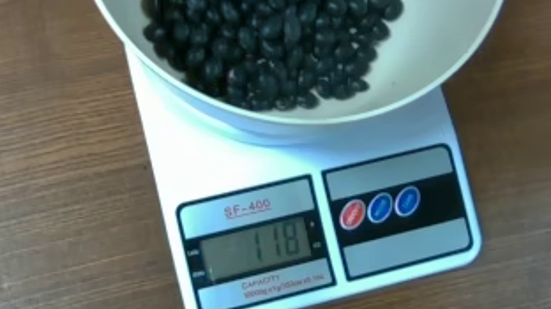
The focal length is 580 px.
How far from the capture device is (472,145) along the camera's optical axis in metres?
0.322

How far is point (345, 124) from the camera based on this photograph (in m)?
0.209

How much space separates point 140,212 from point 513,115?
0.211 meters

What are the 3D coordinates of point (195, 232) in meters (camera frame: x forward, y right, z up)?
(0.270, -0.039, -0.037)

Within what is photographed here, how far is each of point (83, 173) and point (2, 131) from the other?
48 millimetres

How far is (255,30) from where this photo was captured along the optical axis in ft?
0.868

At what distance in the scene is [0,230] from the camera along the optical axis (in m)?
0.278

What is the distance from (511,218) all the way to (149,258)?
0.194 meters

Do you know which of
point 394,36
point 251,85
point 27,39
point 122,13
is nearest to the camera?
point 122,13

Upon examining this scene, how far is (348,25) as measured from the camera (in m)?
0.276

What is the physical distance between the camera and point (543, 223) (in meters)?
0.315

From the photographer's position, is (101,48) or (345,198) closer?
(345,198)

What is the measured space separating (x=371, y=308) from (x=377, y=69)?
0.119m

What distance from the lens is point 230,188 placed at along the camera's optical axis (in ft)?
0.904

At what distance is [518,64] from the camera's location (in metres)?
0.338

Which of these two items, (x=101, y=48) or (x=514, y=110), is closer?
(x=101, y=48)

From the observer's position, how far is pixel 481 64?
1.098ft

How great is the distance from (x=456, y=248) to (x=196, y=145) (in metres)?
0.138

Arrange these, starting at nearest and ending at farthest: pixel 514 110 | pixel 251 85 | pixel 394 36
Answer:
pixel 251 85 < pixel 394 36 < pixel 514 110

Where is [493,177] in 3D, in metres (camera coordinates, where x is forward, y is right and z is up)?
(0.318, 0.118, -0.013)

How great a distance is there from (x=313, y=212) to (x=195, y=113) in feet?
0.246

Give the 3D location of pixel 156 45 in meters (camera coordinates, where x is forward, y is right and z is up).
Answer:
(0.262, -0.054, 0.049)

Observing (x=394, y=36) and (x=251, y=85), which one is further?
(x=394, y=36)
